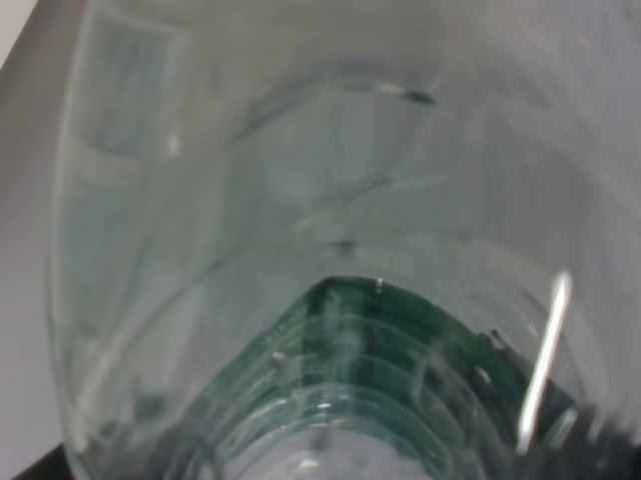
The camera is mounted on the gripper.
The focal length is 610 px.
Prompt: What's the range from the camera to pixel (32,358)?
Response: 0.329m

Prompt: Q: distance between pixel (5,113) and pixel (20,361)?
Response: 0.129m

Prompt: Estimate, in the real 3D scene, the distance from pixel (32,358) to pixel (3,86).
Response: 0.141m

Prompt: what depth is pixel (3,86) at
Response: 0.299m

